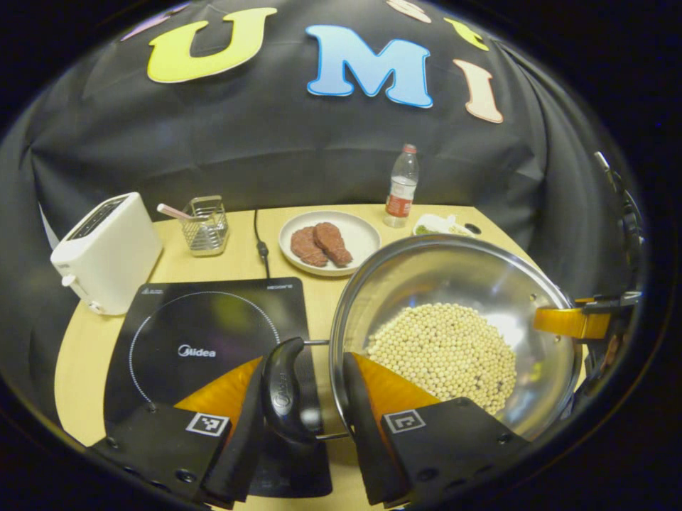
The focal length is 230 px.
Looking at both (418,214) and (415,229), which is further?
(418,214)

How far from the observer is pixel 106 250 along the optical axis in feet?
0.721

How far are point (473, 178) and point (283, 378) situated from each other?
0.888 metres

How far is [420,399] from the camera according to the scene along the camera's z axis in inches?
3.31

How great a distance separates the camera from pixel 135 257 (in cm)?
30.6

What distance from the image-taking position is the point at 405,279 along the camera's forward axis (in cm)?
24.3

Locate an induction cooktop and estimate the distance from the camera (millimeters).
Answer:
[203, 341], 232 millimeters

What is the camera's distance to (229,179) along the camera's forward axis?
20.66 inches

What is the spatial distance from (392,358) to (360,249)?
32.4 cm

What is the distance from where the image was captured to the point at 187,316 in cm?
25.6

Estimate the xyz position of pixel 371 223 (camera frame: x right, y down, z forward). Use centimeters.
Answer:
(8.4, -9.7, 59.8)

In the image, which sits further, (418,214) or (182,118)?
(418,214)

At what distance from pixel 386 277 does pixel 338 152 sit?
48.2 centimetres

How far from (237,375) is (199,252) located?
41.1 cm

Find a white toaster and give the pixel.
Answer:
(107, 252)

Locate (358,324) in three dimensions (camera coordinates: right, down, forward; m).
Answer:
(0.018, 0.072, 0.200)

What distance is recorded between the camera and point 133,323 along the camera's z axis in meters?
0.218

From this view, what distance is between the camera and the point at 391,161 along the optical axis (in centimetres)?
61.1

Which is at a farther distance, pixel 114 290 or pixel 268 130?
pixel 268 130
